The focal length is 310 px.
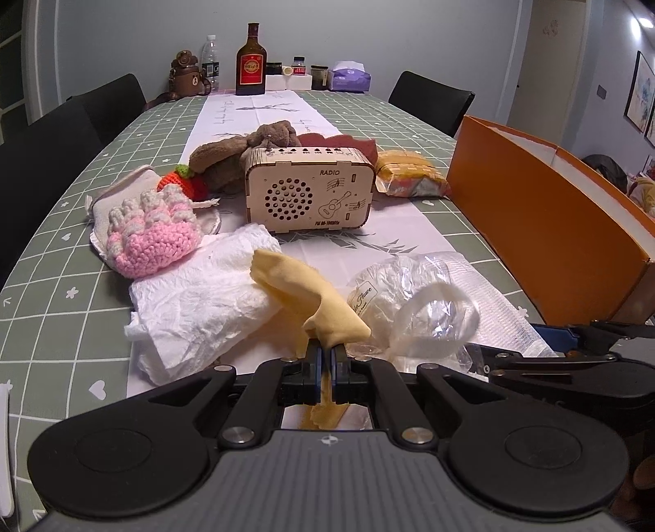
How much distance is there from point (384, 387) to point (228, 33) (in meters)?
1.161

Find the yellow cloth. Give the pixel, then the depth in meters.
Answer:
(303, 286), 0.155 meters

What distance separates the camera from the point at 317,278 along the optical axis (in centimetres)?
15.5

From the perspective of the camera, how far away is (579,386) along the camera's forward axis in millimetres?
84

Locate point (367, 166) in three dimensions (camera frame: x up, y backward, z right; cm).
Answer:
(9.2, -25.0, 3.3)

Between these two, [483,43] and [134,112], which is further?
[483,43]

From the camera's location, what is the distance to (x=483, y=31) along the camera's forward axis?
0.943m

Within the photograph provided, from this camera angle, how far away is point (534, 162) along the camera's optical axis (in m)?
0.226

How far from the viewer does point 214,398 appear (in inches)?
2.94

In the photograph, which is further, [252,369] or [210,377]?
[252,369]

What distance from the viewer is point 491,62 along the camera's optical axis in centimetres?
106.2

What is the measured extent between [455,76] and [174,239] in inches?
56.10

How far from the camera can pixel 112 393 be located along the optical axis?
5.70 inches

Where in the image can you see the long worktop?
(61,262)

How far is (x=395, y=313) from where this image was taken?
0.514 ft

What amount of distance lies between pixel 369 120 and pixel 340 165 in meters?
0.509

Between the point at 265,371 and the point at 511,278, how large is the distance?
0.270 meters

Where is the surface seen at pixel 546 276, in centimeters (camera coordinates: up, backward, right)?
(-0.3, -22.7, 19.8)

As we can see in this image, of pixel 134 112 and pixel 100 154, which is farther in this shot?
pixel 134 112
